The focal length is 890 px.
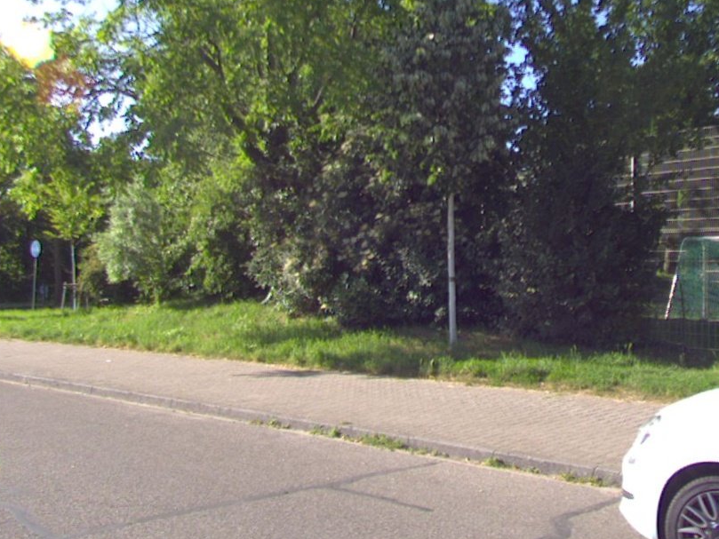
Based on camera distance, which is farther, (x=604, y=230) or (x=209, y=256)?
(x=209, y=256)

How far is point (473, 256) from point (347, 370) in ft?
10.3

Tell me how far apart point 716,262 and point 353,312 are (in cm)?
755

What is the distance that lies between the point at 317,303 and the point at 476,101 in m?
4.68

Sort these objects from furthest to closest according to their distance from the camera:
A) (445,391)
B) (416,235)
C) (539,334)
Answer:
(416,235), (539,334), (445,391)

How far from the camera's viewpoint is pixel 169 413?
36.2 ft

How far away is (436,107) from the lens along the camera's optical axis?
12.9 m

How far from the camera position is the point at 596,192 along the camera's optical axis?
511 inches

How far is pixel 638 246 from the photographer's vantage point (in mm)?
12961

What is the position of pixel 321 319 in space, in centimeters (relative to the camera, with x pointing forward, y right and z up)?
(1739, -72, -95)

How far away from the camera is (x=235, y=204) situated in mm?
18489

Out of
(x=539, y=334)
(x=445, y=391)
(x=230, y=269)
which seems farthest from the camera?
(x=230, y=269)

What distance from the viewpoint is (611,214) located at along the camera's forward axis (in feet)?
43.5

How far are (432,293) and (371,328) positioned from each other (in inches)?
49.0

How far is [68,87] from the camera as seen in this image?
16.6 metres

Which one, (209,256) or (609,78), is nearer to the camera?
(609,78)

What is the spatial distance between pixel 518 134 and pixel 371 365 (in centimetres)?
455

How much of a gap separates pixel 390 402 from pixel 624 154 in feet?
17.1

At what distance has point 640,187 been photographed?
41.4 ft

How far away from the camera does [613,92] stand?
13.7 meters

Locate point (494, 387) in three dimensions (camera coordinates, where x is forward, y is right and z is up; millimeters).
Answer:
(11326, 1749, -1475)

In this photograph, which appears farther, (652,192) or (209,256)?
(209,256)

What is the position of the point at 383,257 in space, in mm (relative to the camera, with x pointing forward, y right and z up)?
(16070, 466, 212)
